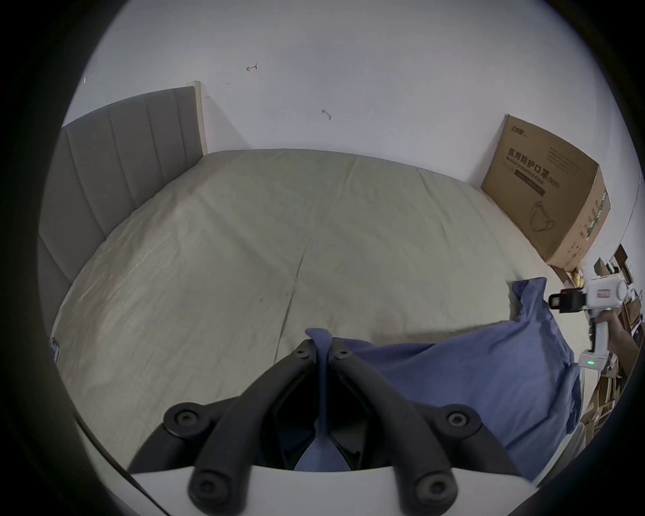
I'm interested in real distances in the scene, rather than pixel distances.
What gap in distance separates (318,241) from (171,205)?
414 mm

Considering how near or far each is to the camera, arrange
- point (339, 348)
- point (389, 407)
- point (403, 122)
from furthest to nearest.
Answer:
point (403, 122) > point (339, 348) > point (389, 407)

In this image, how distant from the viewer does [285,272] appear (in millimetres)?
271

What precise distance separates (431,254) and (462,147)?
819 millimetres

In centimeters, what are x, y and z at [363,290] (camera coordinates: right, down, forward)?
(5.7, 4.4, 26.1)

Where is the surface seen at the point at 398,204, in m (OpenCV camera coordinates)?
(0.193, -0.140, 0.452)

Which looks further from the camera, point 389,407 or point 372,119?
point 372,119

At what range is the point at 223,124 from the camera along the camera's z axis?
662mm

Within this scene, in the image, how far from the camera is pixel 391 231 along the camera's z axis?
36.5 centimetres

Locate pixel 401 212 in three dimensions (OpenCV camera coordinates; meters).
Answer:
(0.188, -0.110, 0.425)

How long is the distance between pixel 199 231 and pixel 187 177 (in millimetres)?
396

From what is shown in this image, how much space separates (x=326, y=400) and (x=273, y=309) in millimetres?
161

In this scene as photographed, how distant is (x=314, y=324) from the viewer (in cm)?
22.0

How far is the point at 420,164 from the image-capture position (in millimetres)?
785

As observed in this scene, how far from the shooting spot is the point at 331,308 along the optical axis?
9.35 inches

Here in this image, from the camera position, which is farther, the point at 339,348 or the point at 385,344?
the point at 385,344

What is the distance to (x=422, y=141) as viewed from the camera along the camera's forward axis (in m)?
0.702

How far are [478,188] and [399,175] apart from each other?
611mm

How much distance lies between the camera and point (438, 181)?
66.5 centimetres

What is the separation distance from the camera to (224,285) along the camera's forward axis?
24.4cm

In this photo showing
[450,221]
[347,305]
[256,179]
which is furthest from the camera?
[256,179]

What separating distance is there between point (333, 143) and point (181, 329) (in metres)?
0.860

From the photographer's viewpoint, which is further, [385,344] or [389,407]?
[385,344]
